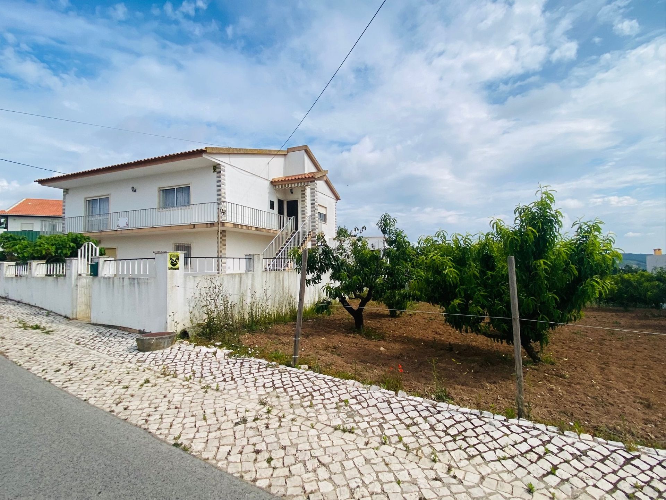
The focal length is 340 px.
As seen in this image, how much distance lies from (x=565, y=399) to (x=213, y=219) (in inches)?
529

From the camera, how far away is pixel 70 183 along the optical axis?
1795 cm

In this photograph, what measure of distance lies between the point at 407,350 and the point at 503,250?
2527 mm

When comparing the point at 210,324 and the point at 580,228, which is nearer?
the point at 580,228

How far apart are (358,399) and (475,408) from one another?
1.37 metres

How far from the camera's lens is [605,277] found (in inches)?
198

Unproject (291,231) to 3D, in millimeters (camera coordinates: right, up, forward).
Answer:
(-2003, 879, 16375)

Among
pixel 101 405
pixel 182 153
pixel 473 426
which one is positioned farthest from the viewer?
pixel 182 153

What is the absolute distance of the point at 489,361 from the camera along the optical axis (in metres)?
5.61

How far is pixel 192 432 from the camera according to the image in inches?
140

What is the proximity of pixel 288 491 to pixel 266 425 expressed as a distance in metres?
1.06

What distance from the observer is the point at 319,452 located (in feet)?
10.4

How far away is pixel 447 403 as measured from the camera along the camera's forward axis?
13.2 ft

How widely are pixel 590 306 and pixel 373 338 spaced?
10.3 metres

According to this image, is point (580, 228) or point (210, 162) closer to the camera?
point (580, 228)

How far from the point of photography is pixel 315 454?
10.3 feet

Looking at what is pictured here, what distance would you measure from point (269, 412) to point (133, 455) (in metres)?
1.39

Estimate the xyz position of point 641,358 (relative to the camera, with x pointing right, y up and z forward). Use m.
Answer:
(5.25, -1.86, 5.73)

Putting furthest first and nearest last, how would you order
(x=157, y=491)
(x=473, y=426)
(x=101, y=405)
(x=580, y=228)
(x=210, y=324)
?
(x=210, y=324) → (x=580, y=228) → (x=101, y=405) → (x=473, y=426) → (x=157, y=491)

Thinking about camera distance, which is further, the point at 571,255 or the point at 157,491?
the point at 571,255

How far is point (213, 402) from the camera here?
428 centimetres

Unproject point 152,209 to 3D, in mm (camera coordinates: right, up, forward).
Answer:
(-8523, 1929, 15836)

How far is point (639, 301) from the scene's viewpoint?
1149 centimetres
